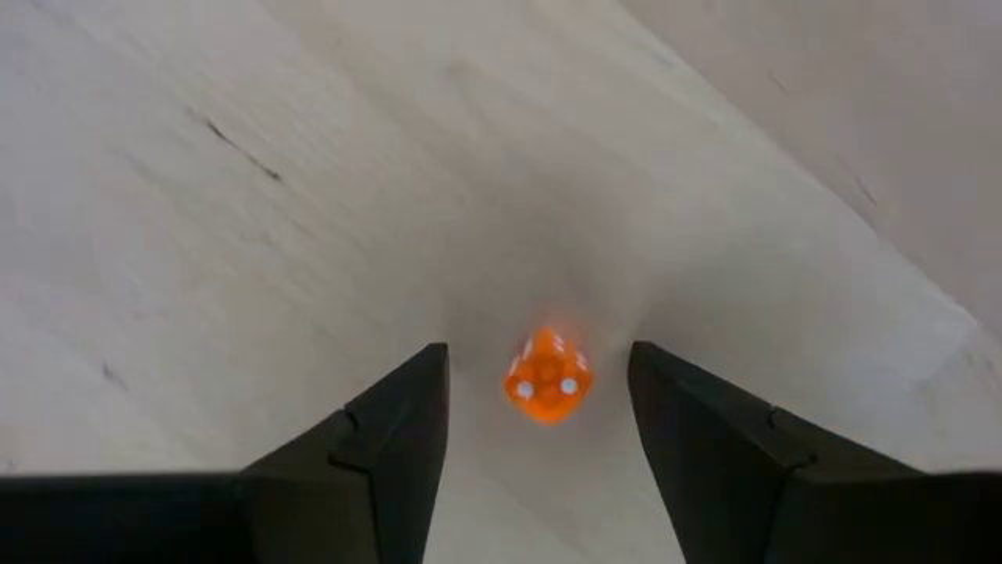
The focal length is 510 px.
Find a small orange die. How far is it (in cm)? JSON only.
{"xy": [548, 381], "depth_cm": 10.1}
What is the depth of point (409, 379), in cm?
8.4
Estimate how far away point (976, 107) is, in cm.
9.0
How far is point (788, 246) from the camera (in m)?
0.098
